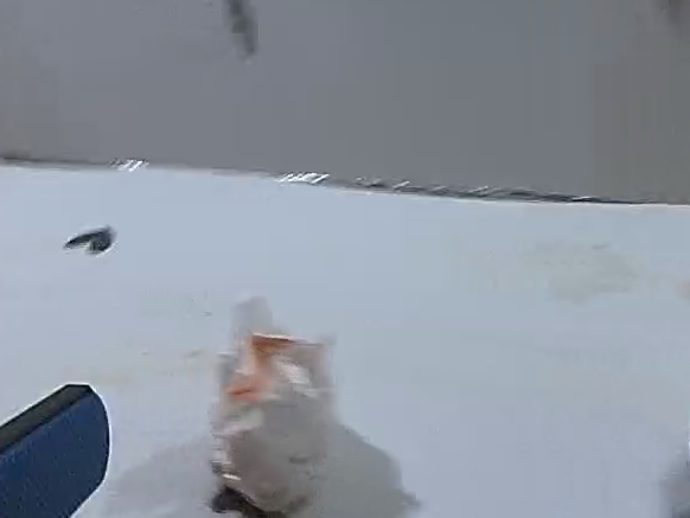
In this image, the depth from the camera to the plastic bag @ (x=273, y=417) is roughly 0.27 metres.
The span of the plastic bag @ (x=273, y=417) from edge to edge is 0.04 metres.
